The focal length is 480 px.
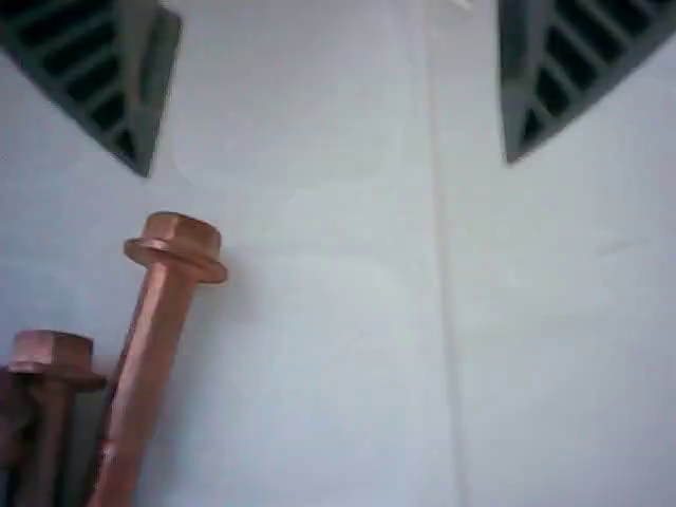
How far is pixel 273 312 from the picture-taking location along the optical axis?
233 mm

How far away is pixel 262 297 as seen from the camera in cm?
23.2

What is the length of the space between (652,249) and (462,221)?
0.294 feet

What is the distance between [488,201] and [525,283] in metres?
0.044

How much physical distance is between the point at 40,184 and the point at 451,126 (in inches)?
7.41

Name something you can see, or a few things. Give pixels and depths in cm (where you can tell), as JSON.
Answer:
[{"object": "copper bolt", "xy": [160, 316]}, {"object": "white paper", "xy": [440, 351], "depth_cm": 23.7}]

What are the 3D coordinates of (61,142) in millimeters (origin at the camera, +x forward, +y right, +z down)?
(214, -123, -50)

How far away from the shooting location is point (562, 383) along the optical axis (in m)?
0.238

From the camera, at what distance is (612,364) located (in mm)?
234

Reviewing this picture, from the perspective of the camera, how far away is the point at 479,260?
224mm

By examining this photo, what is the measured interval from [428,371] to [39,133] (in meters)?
0.212

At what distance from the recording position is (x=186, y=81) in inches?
8.21

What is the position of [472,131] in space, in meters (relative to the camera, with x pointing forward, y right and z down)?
(0.211, 0.060, -0.054)

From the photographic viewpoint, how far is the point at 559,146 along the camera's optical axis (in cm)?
21.0

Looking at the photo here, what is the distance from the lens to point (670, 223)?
21.9 cm
